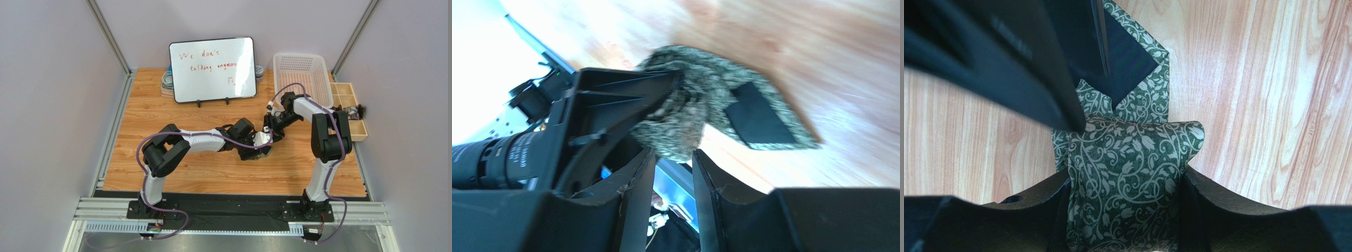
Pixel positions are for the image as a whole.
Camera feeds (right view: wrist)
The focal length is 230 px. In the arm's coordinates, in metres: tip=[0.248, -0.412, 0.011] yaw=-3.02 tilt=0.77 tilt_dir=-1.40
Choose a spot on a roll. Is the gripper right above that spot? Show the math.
Roll: at (1131, 168)
Where the gripper would land: (1130, 157)
Error right in the image: about 0.003 m
Error up in the image: about 0.007 m (measured parallel to the ground, though from here the point appears below the landing spot)
Image right, in the arm's axes = (cos(yaw), sin(yaw)) = (cos(-3.02), sin(-3.02)) = (-0.993, -0.121)
Image up, in the arm's axes = (-sin(yaw), cos(yaw)) = (0.121, -0.993)
Move = error right * image right + error up * image up = 0.003 * (-0.993, -0.121) + 0.007 * (0.121, -0.993) = (-0.002, -0.007) m
Goal = tip + move = (0.248, -0.412) + (-0.002, -0.007) = (0.246, -0.419) m
Distance to move = sqrt((-0.002)^2 + (-0.007)^2) = 0.007 m
Lined up (within 0.02 m)? 0.007 < 0.02, so yes
